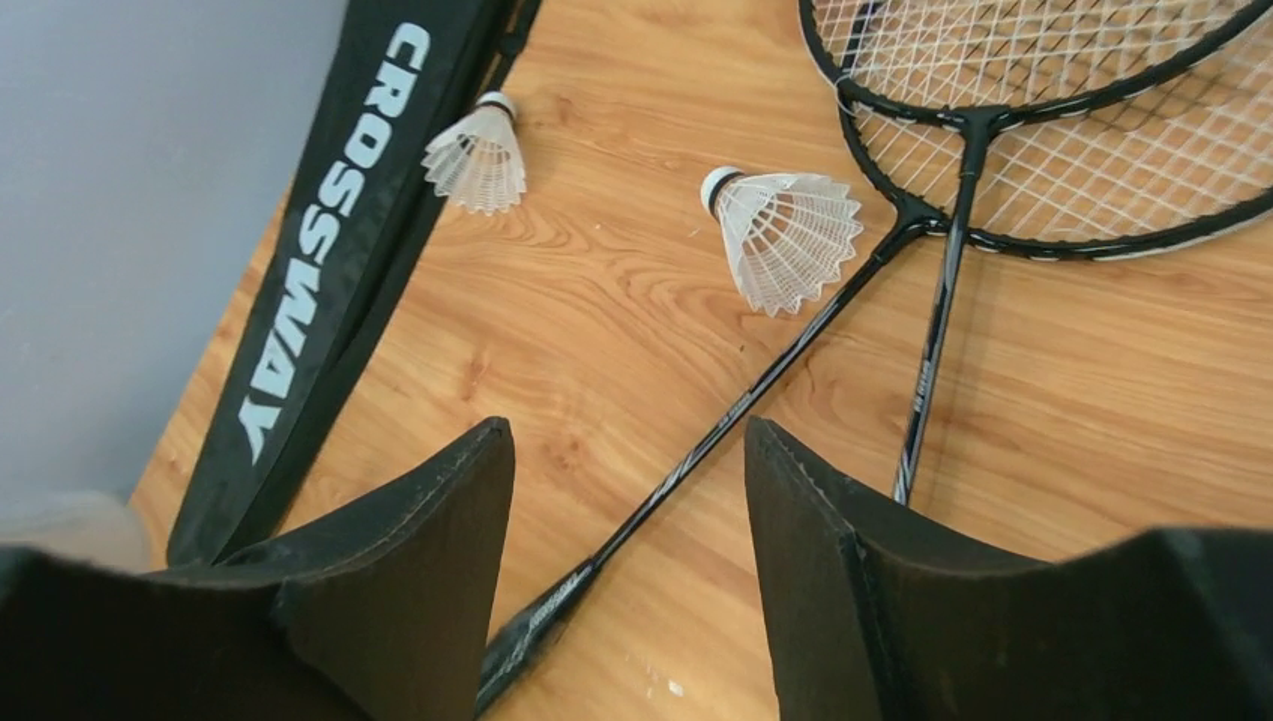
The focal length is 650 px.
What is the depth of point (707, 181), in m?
0.317
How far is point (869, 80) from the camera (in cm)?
30.1
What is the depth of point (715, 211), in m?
0.311
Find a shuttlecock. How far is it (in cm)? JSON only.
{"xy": [784, 214], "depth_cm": 28.2}
